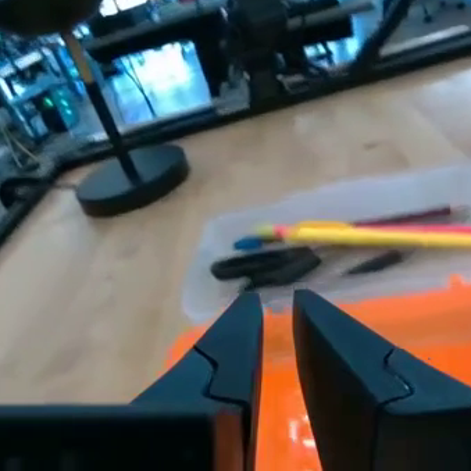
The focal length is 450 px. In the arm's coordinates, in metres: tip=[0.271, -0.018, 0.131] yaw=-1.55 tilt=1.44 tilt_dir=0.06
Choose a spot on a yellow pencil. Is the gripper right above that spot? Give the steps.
Yellow pencil: pixel (381, 232)
Going straight down, the gripper lands: below the picture
Gap right in the picture ≈ 0.069 m
Gap up in the picture ≈ 0.195 m
Picture right, in the arm's axes = (cos(yaw), sin(yaw)) = (cos(-1.55), sin(-1.55)) = (0.021, -1.000)
Picture up, in the arm's axes = (-sin(yaw), cos(yaw)) = (1.000, 0.021)
Move = gap right × picture right + gap up × picture up = 0.069 × (0.021, -1.000) + 0.195 × (1.000, 0.021) = (0.196, -0.065) m
Target = tip + move = (0.271, -0.018) + (0.196, -0.065) = (0.467, -0.083) m
Distance to move = √(0.196² + (-0.065)²) = 0.206 m
Lined up (within 0.02 m)? 0.206 ≥ 0.02, so no
